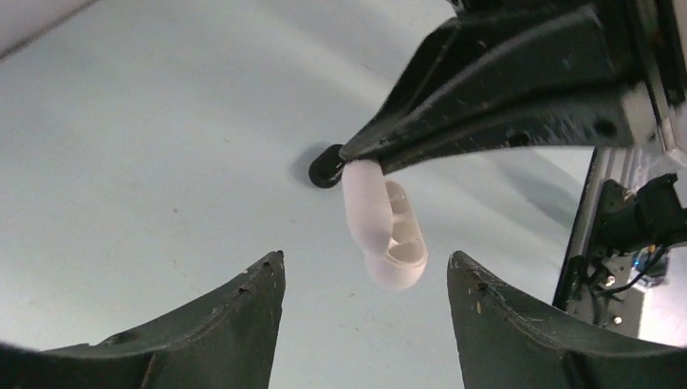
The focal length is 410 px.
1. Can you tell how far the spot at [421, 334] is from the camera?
462 mm.
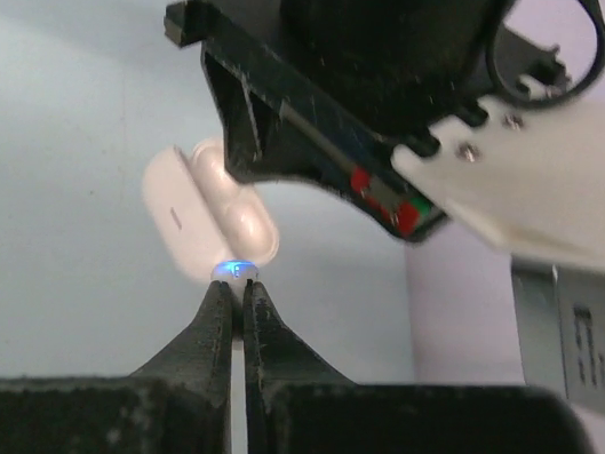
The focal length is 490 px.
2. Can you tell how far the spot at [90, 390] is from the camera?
33 mm.
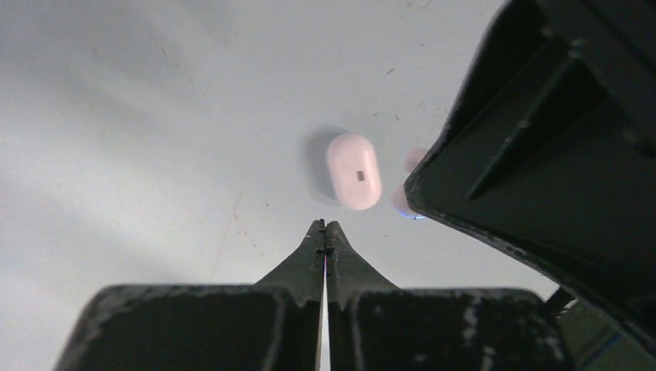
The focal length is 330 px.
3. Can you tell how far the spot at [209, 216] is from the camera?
325 mm.
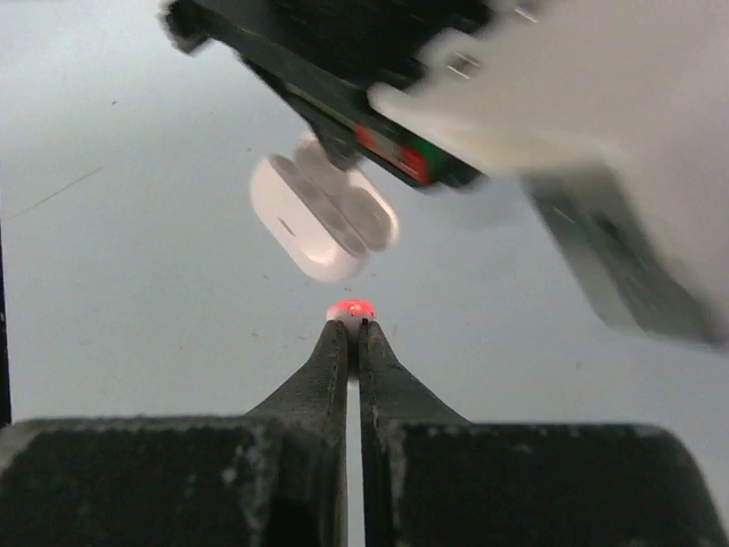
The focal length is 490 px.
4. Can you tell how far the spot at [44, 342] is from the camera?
302 mm.
